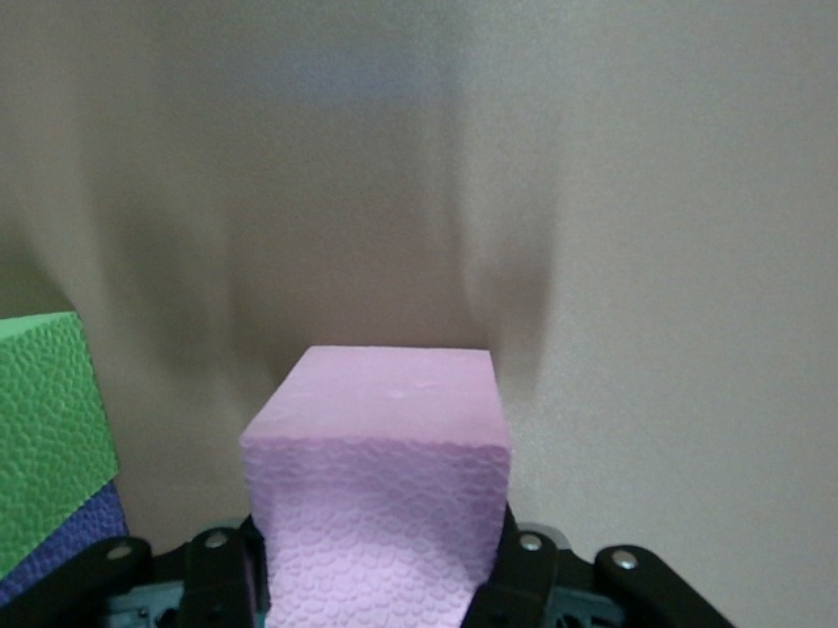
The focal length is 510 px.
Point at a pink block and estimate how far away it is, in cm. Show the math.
Position in the image: (380, 450)
Edges: (249, 487), (506, 487)
Size in pixels = 506 − 249 = 257 px
True size ≈ 5.7 cm
Depth = focal length × true size ÷ size in pixels = 510 × 5.7 ÷ 257 = 11.3 cm
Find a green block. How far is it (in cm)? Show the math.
Position in the image: (56, 444)
Edges: (58, 313), (58, 526)
Size in pixels = 526 − 313 = 213 px
True size ≈ 6.6 cm
Depth = focal length × true size ÷ size in pixels = 510 × 6.6 ÷ 213 = 15.8 cm
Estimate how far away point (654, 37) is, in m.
0.142
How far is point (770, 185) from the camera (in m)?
0.153
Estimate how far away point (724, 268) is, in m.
0.160
